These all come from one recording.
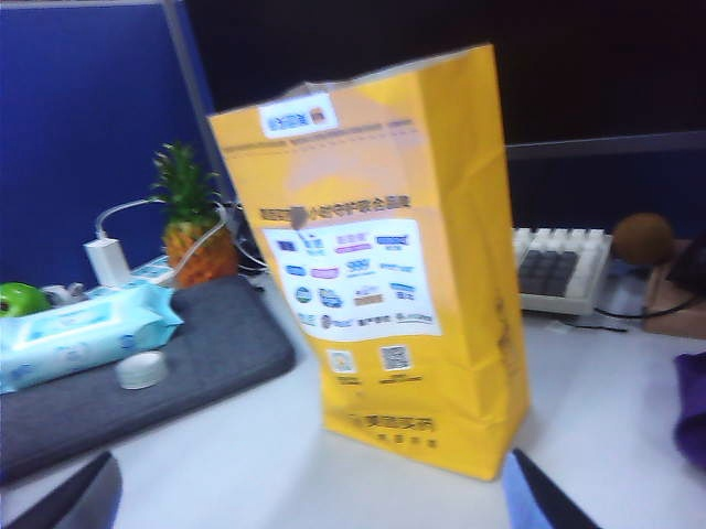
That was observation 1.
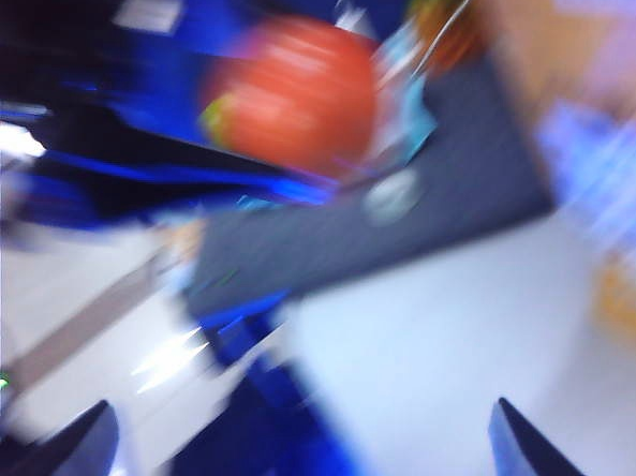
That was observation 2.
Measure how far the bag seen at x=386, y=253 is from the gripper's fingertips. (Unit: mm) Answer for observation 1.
219 mm
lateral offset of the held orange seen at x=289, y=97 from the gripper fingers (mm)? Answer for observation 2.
left by 15 mm
